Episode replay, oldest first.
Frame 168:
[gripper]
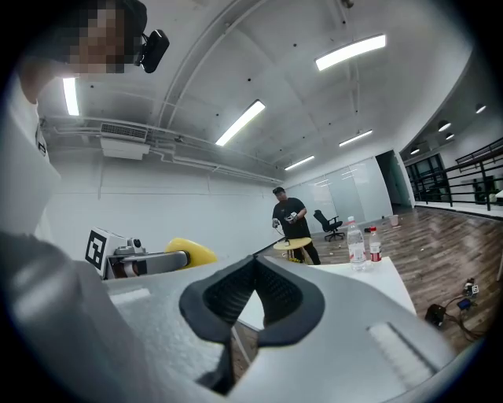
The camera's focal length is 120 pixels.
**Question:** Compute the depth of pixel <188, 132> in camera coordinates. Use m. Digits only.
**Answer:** 2.62

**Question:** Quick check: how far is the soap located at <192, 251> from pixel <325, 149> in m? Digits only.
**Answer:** 5.87

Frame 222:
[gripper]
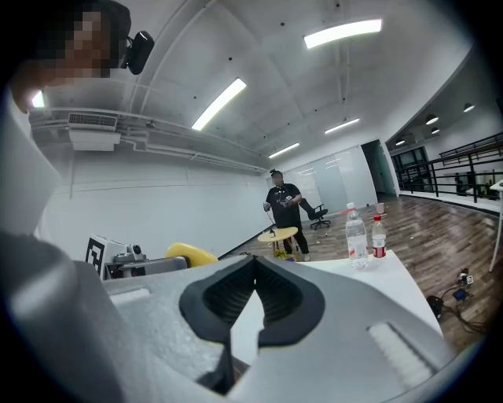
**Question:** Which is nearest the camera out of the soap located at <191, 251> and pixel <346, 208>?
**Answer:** soap located at <191, 251>

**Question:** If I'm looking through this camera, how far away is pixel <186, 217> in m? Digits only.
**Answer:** 2.56

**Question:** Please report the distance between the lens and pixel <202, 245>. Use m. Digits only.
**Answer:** 2.69

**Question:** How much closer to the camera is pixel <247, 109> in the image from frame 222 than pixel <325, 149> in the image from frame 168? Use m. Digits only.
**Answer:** 1.73

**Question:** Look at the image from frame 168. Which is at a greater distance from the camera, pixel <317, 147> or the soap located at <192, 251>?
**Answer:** pixel <317, 147>

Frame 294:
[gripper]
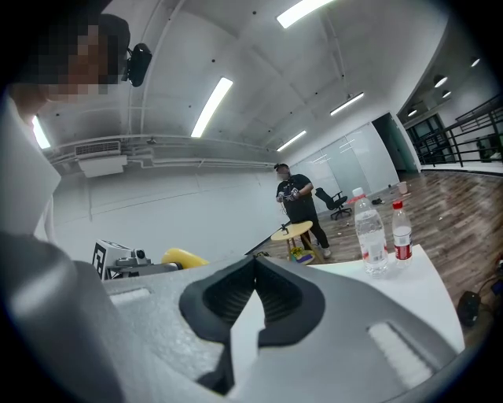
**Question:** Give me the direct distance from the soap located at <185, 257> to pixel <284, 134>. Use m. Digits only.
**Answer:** 5.31

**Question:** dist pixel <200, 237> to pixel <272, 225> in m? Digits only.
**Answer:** 2.60

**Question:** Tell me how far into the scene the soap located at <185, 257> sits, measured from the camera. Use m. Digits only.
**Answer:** 0.14

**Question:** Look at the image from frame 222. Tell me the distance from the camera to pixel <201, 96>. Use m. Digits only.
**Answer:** 1.93

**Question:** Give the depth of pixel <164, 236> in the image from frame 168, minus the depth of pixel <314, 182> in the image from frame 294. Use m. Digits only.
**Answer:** -2.49

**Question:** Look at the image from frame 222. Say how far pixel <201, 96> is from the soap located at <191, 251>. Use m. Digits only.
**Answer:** 3.04

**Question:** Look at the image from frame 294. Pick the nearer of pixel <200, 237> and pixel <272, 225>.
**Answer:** pixel <200, 237>

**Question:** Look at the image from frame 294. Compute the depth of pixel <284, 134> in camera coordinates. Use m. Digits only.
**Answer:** 4.48

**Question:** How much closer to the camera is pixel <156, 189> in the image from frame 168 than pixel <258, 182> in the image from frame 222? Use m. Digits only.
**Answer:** 3.29

